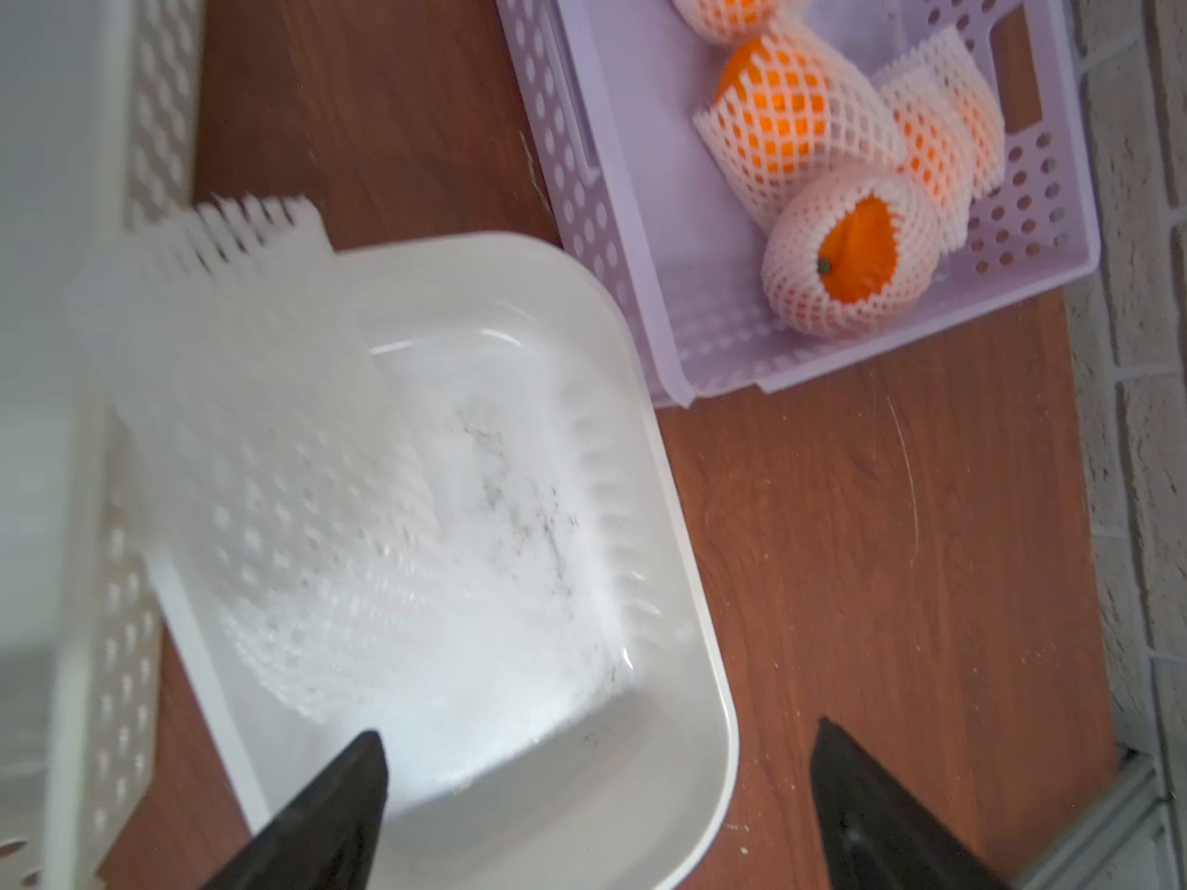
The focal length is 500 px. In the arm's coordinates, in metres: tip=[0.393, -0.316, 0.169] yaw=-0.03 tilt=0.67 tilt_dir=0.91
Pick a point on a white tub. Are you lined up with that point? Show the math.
White tub: at (703, 617)
Going straight down, the gripper lands at: (467, 594)
Gap right in the picture ≈ 0.084 m
Gap up in the picture ≈ -0.005 m
Picture right, in the arm's axes = (cos(yaw), sin(yaw)) = (cos(-0.03), sin(-0.03)) = (1.000, -0.030)
Picture up, in the arm's axes = (-sin(yaw), cos(yaw)) = (0.030, 1.000)
Move = gap right × picture right + gap up × picture up = 0.084 × (1.000, -0.030) + (-0.005) × (0.030, 1.000) = (0.084, -0.008) m
Goal = tip + move = (0.393, -0.316) + (0.084, -0.008) = (0.477, -0.324) m
Distance to move = √(0.084² + (-0.008)²) = 0.084 m
Lined up (within 0.02 m)? 0.084 ≥ 0.02, so no
